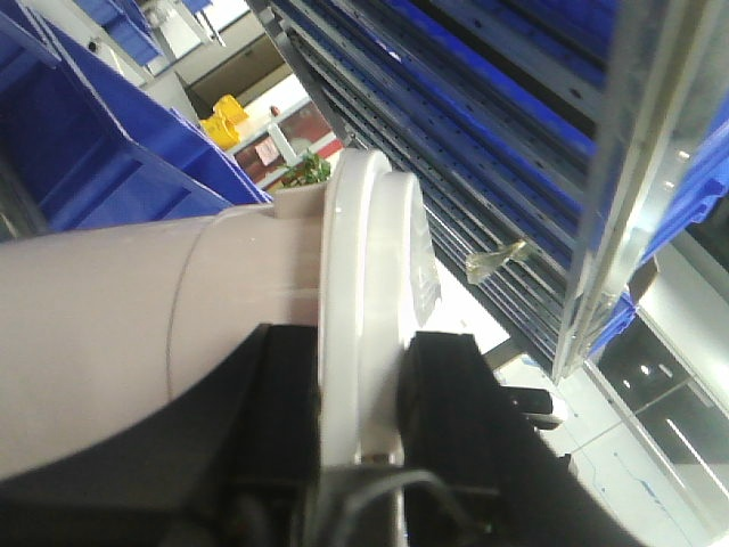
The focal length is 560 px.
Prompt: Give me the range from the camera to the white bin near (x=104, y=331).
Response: 13.9 centimeters or so.

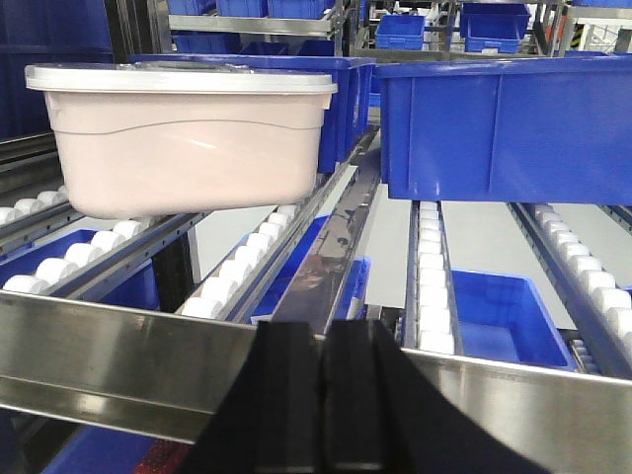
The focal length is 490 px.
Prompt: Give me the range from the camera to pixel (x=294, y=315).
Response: 30.9 centimeters or so.

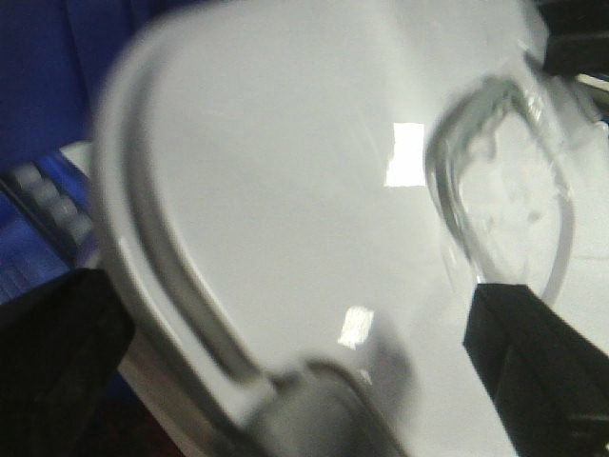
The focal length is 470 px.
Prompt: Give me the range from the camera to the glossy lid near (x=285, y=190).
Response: 13.7 centimeters or so.

